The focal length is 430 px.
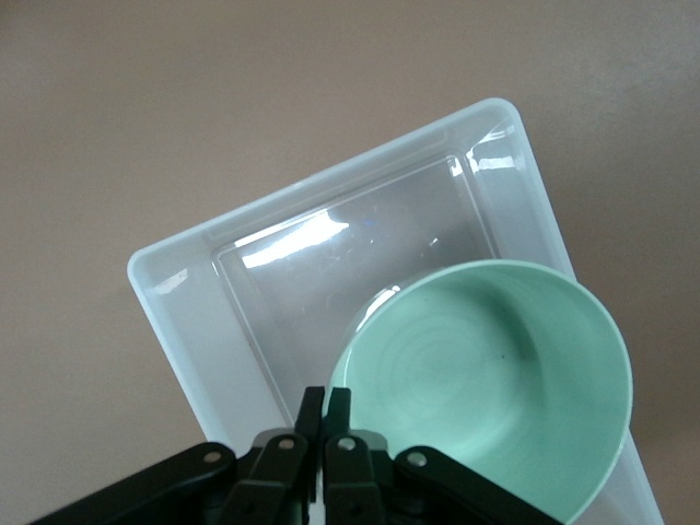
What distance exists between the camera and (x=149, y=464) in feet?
1.231

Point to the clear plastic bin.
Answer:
[198,328]

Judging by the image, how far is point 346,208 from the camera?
33.8cm

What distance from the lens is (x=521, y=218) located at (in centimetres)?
27.3

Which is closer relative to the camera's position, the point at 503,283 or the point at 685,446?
the point at 503,283

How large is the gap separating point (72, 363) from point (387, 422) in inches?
12.00

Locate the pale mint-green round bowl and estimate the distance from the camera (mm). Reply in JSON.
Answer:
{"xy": [492, 384], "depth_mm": 212}

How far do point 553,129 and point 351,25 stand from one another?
0.573ft

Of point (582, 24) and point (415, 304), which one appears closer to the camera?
point (415, 304)

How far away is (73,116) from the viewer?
0.340 m

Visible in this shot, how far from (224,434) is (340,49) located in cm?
29.1

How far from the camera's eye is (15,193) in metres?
0.350

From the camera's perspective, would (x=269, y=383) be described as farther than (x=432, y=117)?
Yes

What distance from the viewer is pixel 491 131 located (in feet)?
0.859

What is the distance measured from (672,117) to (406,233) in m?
0.219

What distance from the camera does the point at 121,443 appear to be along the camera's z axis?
37.4cm

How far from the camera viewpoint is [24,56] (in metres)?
0.336

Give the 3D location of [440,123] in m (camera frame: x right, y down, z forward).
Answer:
(0.048, -0.079, 0.232)

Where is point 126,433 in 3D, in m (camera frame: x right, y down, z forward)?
(-0.201, 0.148, 0.373)
